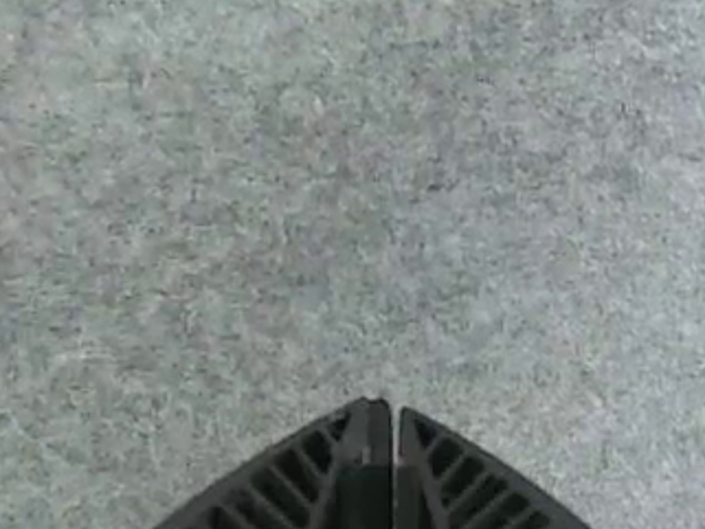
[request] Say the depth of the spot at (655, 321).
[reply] 0.344 metres
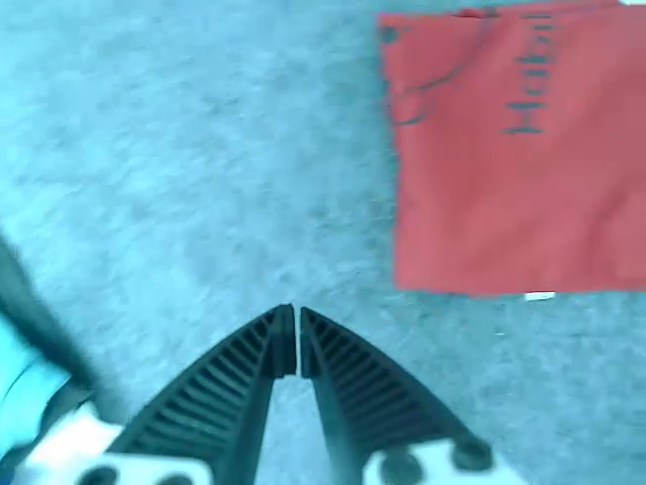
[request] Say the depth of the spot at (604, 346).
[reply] 0.271 metres
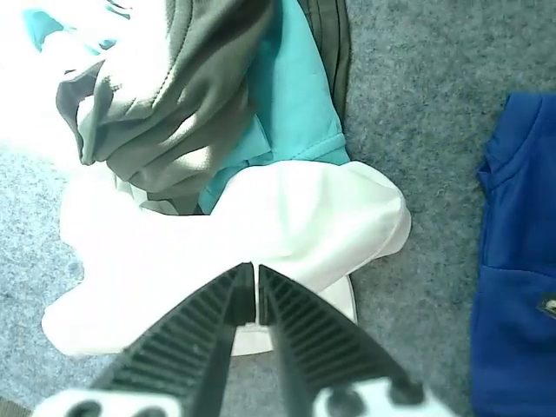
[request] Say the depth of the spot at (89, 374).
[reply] 0.292 metres
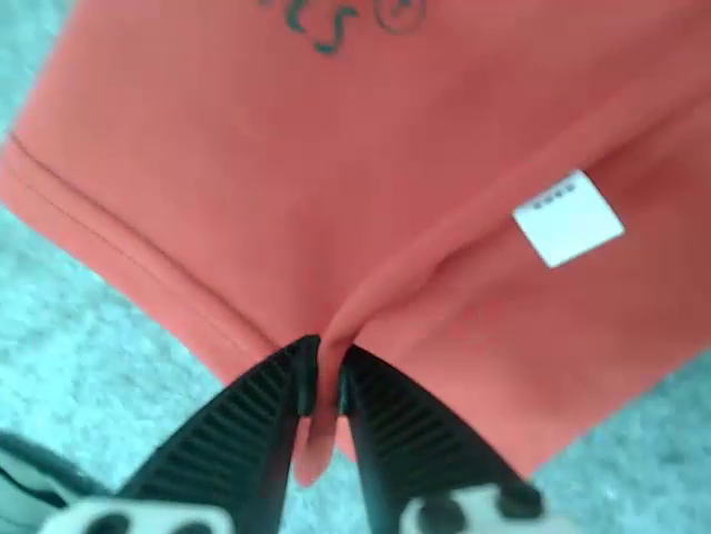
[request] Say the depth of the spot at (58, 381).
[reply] 0.163 metres
